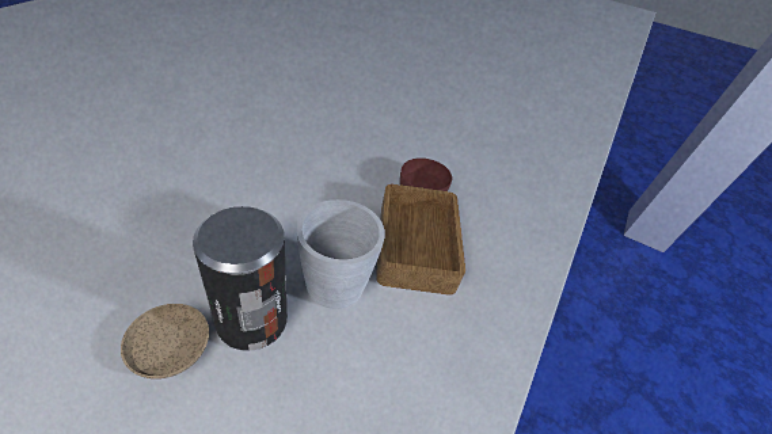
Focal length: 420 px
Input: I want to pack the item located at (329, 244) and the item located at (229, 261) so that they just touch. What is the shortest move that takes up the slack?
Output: 0.7 inches
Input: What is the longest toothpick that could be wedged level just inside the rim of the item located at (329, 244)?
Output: 2.7 inches
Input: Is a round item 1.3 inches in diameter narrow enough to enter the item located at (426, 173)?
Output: Yes
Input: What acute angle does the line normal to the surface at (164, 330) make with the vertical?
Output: 0°
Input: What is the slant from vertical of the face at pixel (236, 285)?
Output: 0°
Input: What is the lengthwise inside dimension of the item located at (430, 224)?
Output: 4.6 inches
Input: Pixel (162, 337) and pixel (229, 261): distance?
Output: 5.5 inches
